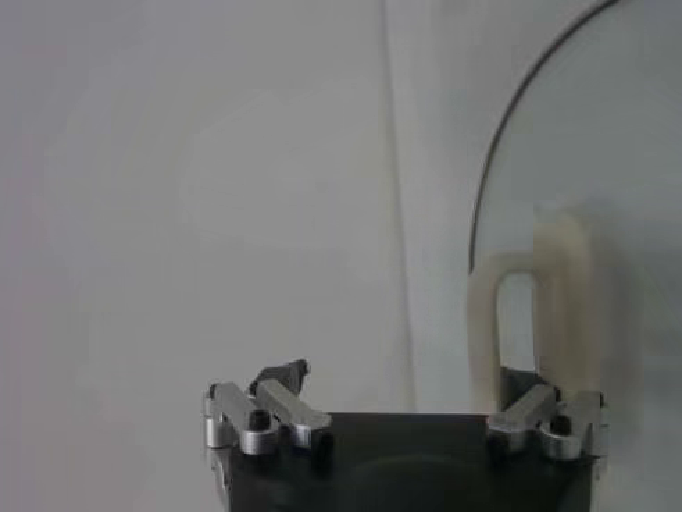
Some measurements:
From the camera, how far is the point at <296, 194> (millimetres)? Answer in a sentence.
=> The range from the camera to the point at <296, 194> is 504 mm.
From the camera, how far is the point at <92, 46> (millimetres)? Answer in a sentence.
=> The range from the camera to the point at <92, 46> is 483 mm.
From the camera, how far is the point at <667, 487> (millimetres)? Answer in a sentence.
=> The range from the camera to the point at <667, 487> is 181 mm.
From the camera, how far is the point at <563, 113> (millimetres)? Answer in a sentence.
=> The range from the camera to the point at <563, 113> is 224 mm.
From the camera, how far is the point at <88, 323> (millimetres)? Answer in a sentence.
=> The range from the camera to the point at <88, 323> is 494 mm.
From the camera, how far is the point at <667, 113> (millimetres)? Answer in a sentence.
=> The range from the camera to the point at <667, 113> is 164 mm.
